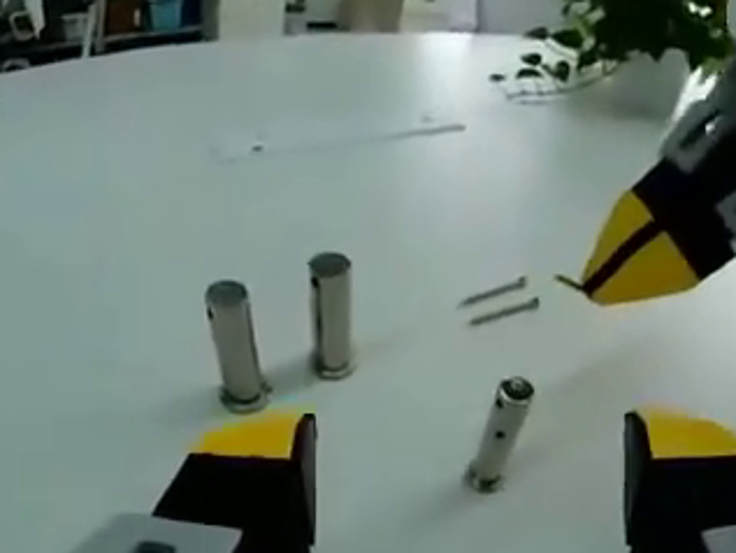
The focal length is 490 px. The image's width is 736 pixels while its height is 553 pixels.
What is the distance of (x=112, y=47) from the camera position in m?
3.942

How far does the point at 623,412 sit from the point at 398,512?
0.435 ft

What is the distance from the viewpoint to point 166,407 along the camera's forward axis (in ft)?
0.748

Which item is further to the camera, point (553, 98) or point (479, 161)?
point (553, 98)

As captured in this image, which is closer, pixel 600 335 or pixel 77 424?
pixel 77 424

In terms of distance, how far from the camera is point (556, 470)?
20.8 cm

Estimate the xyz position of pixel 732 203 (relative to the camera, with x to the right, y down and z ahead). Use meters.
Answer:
(0.145, -0.025, 0.156)

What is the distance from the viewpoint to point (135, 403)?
8.95 inches

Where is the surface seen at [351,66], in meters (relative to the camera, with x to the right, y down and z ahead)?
(-0.037, -0.361, 0.800)

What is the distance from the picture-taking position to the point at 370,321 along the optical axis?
29.1 centimetres

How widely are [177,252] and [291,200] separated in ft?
0.357

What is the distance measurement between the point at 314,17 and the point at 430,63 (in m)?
3.768

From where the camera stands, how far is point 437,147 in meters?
0.514

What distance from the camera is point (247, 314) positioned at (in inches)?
8.17

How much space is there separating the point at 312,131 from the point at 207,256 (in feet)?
0.825

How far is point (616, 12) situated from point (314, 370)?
0.750 meters

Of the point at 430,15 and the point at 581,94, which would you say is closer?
the point at 581,94

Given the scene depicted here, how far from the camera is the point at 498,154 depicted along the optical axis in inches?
20.18

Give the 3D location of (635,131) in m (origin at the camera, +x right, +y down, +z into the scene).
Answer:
(0.397, -0.212, 0.634)

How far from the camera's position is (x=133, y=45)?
13.214 ft

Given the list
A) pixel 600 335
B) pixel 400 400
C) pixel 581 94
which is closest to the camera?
pixel 400 400

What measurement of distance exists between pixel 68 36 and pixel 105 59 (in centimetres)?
431.0

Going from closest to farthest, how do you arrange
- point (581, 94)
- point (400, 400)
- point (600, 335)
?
point (400, 400) → point (600, 335) → point (581, 94)
